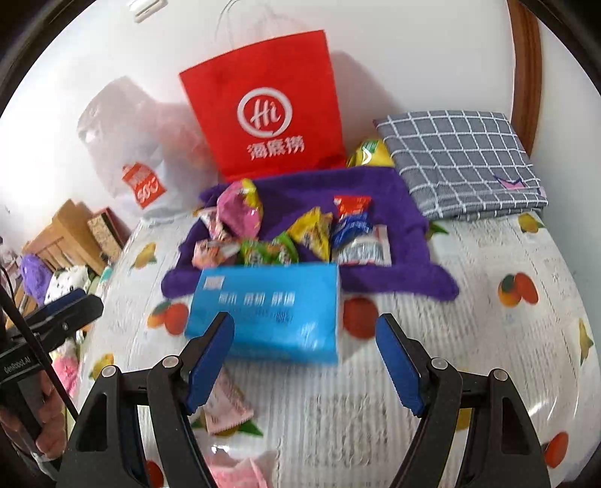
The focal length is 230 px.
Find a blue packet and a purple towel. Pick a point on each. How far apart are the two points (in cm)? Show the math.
Blue packet: pixel (351, 226), depth ≈ 26.8 cm
Purple towel: pixel (289, 195), depth ≈ 39.2 cm
Difference across the image ≈ 10.8 cm
Depth difference = 39.2 - 26.8 = 12.4 cm
Total distance = √(difference across the image² + depth difference²) = √(10.8² + 12.4²) = 16.4 cm
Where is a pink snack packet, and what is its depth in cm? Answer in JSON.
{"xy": [226, 409], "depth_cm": 18.3}
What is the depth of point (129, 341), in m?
0.26
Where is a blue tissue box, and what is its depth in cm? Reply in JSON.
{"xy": [282, 309], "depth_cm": 19.8}
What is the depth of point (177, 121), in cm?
33.5
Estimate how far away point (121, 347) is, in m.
0.26
